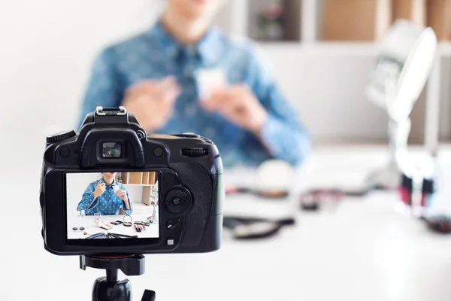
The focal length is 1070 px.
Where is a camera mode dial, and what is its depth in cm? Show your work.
Location: (61, 136)
Edge pixels: (46, 140), (75, 133)
Apparent size = sqrt((75 - 46)^2 + (140 - 133)^2) = 30 px
True size: about 2.4 cm
Distance = focal length * true size / apparent size = 1070 * 2.4 / 30 = 85.6 cm
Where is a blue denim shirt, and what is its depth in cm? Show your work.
Location: (186, 108)
Edge pixels: (103, 52), (308, 135)
Apparent size = sqrt((308 - 103)^2 + (135 - 52)^2) = 221 px
True size: about 42.2 cm
Distance = focal length * true size / apparent size = 1070 * 42.2 / 221 = 204.3 cm
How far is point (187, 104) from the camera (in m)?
2.02
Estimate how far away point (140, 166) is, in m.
0.90
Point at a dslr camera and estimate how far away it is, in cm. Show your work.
Location: (130, 190)
Edge pixels: (41, 183), (223, 197)
Apparent size = sqrt((223 - 41)^2 + (197 - 183)^2) = 183 px
True size: about 15.4 cm
Distance = focal length * true size / apparent size = 1070 * 15.4 / 183 = 90.0 cm
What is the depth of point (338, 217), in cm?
145.2
